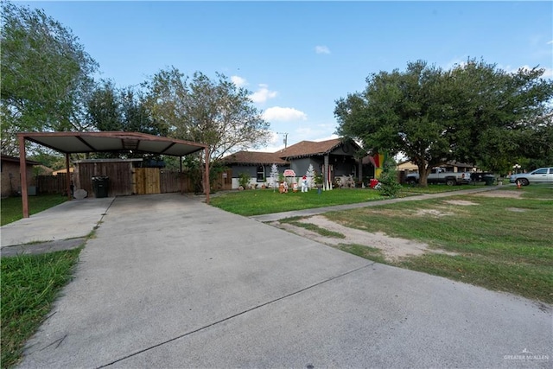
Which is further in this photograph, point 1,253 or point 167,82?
point 167,82

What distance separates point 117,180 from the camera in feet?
52.2

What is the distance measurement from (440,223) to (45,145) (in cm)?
1637

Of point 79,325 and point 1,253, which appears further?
point 1,253

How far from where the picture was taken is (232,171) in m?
20.4

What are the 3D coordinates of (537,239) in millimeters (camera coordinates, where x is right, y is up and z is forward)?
(5682, -1202, 5090)

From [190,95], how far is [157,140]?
479cm

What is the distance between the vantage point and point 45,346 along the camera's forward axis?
6.39 feet

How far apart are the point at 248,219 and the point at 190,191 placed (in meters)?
12.7

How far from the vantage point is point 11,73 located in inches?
492

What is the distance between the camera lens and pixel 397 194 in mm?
13516

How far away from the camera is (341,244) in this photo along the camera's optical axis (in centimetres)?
483

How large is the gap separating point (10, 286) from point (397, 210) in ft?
32.6

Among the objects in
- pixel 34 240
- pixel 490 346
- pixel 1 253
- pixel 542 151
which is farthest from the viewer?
pixel 542 151

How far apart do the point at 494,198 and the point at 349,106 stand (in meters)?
14.2

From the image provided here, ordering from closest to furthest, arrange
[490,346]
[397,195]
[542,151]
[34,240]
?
1. [490,346]
2. [34,240]
3. [397,195]
4. [542,151]

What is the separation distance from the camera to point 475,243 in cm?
496

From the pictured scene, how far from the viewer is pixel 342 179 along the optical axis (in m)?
20.9

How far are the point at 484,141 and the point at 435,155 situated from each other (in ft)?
9.96

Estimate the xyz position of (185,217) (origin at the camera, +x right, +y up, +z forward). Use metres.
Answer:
(-3.03, -1.09, 7.79)

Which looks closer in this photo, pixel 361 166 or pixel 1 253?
pixel 1 253

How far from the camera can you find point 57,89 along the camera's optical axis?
13.9 meters

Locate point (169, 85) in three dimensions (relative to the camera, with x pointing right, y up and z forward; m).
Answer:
(-6.36, 5.87, 13.95)
